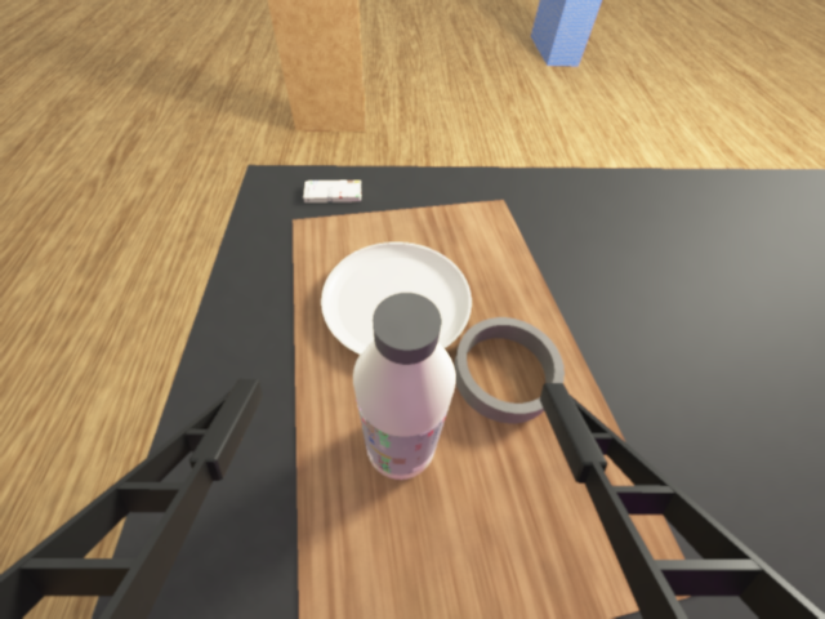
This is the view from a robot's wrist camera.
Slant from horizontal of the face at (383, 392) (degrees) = 67
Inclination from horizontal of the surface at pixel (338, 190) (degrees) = 2
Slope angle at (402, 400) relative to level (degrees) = 67
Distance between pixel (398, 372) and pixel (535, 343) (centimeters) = 21
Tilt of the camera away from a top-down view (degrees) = 36
